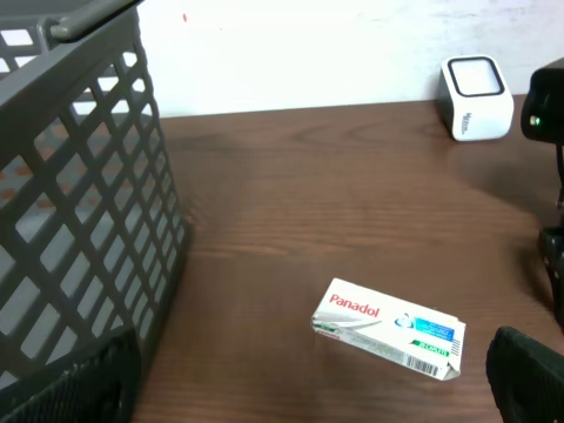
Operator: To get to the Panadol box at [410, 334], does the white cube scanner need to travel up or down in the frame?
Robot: down
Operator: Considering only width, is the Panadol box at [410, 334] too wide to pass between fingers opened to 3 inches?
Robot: No
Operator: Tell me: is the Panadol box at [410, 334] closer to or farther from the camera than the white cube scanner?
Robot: closer
